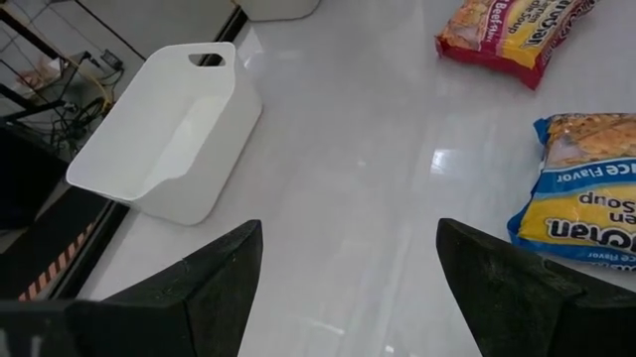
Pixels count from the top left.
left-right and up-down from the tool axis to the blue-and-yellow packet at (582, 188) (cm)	right 16.1 / down 2.0
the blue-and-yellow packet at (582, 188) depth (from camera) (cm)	20.8
